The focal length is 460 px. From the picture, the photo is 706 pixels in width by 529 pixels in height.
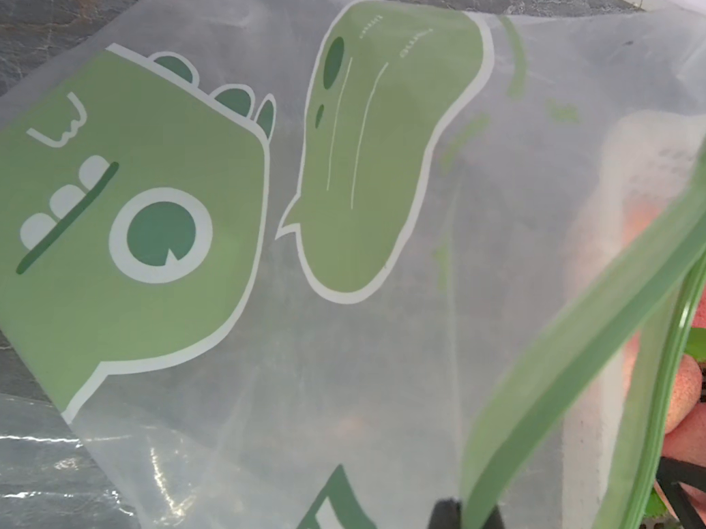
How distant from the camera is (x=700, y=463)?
21.8cm

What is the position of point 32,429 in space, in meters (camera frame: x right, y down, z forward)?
(-0.158, 0.079, 0.276)

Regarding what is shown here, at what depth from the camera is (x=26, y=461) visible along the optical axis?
0.274 m

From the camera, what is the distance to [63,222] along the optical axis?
0.947 ft

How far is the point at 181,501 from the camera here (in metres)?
0.276

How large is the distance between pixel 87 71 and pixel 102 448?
20.0cm

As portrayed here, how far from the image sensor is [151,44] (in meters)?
0.312

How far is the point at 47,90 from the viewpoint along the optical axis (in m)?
0.303

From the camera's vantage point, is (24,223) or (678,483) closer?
(678,483)

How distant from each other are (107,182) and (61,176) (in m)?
0.022

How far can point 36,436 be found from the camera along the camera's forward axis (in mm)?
276

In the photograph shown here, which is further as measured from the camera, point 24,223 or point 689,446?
point 24,223

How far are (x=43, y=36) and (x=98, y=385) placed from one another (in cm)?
18.9

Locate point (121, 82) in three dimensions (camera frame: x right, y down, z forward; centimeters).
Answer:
(-13.1, -10.1, 30.6)

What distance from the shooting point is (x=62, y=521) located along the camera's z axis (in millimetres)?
271

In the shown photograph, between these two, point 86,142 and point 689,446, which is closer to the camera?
point 689,446

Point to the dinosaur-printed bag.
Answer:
[230,300]

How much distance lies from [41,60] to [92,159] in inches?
2.44
